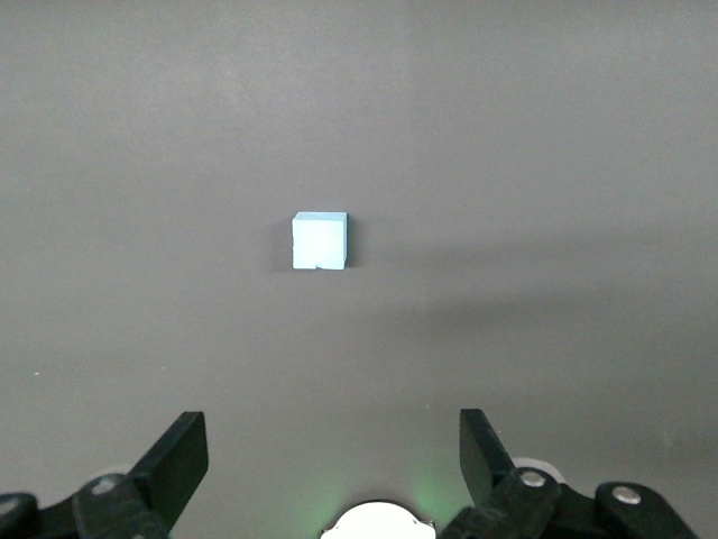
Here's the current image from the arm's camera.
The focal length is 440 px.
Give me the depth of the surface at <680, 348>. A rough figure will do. 61 centimeters
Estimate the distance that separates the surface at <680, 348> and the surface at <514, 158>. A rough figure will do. 37 centimeters
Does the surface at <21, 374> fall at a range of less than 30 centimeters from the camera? Nope
